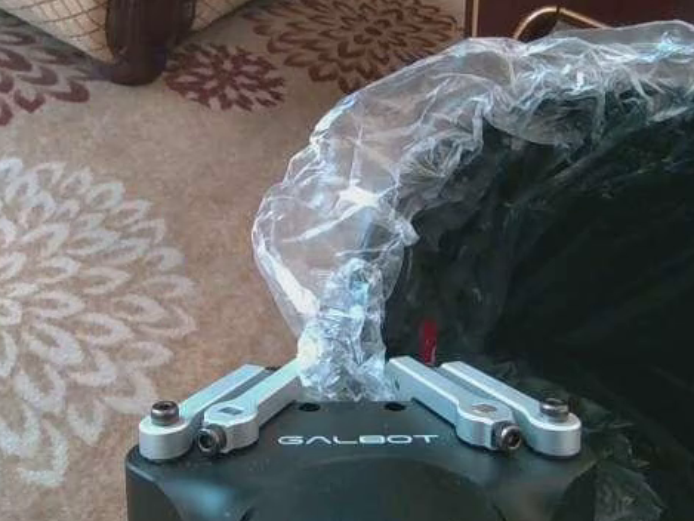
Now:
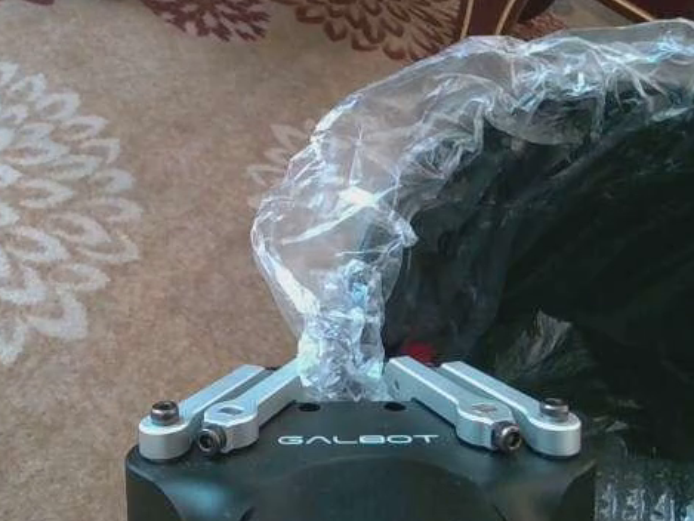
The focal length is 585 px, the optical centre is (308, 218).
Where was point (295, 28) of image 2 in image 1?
[311, 89]
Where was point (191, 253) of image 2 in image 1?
[243, 319]
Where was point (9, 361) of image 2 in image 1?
[93, 441]
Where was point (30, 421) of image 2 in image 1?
[118, 495]
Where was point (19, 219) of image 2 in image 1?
[85, 307]
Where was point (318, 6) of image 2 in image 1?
[330, 63]
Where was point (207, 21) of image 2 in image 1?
[229, 94]
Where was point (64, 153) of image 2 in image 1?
[116, 238]
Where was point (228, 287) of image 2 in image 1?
[281, 347]
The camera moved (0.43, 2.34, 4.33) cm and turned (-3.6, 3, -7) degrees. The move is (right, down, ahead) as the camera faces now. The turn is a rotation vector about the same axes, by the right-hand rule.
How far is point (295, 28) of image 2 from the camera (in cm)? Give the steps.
Same point in image 1: (311, 89)
Lens distortion: small
With the camera's turn undone = (311, 89) rotated by (3.6, -3, 7) degrees = (298, 49)
Shift in y = 49 - 28 = 21 px
Pixels from centre = 49 - 218 = -169 px
Depth = (focal length × move down - pixels from centre × move ahead) / shift = (585 × 2.34 - (-169) × 4.33) / 21 = (1368.9 - (-731.77)) / 21 = 2100.67 / 21 = 100.0 cm
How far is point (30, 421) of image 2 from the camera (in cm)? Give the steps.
Same point in image 1: (118, 495)
Lens distortion: small
With the camera's turn undone = (118, 495) rotated by (3.6, -3, 7) degrees = (59, 430)
Shift in x = 59 - 30 = 29 px
Pixels from centre = 59 - 308 = -249 px
Depth = (focal length × move right - pixels from centre × move ahead) / shift = (585 × 0.43 - (-249) × 4.33) / 29 = (251.55 - (-1078.17)) / 29 = 1329.72 / 29 = 45.9 cm
